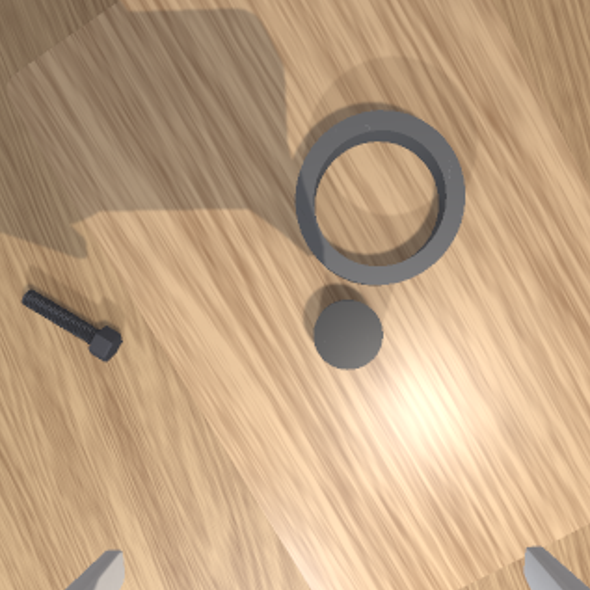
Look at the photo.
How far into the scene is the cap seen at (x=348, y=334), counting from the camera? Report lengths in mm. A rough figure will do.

322 millimeters

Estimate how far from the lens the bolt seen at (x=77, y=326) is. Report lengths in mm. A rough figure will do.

350 millimeters

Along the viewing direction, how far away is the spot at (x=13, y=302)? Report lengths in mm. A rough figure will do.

368 millimeters

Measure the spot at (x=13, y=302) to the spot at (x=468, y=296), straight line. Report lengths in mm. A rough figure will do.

294 millimeters

